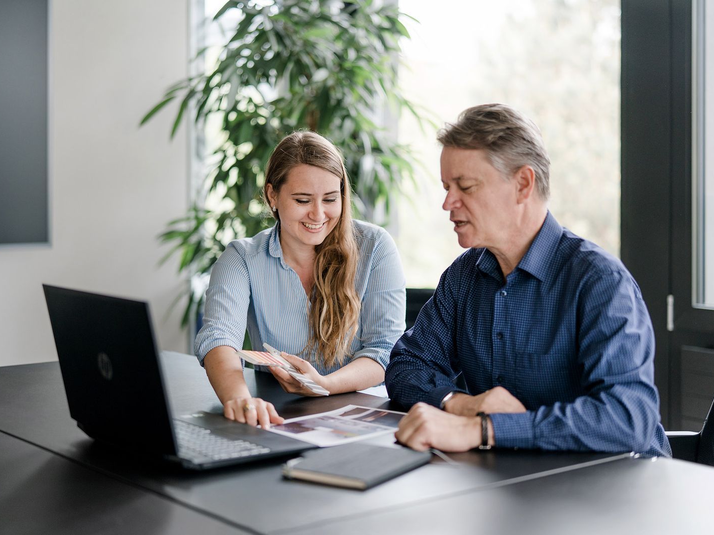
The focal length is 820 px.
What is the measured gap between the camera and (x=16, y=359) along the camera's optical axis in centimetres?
398

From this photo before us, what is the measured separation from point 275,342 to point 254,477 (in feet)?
3.23

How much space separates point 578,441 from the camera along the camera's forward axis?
1.39 metres

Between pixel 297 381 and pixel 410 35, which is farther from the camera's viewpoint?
pixel 410 35

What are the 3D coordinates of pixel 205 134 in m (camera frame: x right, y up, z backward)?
(-0.85, 0.74, -4.58)

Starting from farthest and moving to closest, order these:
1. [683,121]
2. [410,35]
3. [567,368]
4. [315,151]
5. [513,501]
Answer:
1. [410,35]
2. [683,121]
3. [315,151]
4. [567,368]
5. [513,501]

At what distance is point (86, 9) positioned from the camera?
4077 mm

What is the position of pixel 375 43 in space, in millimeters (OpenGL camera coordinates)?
(86, 1066, -3896)

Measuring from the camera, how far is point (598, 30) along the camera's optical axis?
10.2 ft

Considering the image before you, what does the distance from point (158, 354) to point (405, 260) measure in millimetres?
3027

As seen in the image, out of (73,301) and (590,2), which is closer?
(73,301)

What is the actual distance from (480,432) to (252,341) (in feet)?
3.53

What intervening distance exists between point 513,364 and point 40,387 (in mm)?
1139

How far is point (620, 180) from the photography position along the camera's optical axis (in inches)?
117

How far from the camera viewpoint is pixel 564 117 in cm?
328

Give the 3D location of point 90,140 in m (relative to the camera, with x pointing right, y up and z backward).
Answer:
(-1.34, 0.64, -4.13)

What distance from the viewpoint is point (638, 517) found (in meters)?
1.09

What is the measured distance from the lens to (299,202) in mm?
2206

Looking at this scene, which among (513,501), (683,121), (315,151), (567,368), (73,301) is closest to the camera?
(513,501)

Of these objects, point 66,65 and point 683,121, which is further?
point 66,65

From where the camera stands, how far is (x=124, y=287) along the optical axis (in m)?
4.31

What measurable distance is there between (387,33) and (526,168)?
2.09 metres

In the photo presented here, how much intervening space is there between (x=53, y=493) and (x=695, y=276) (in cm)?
226
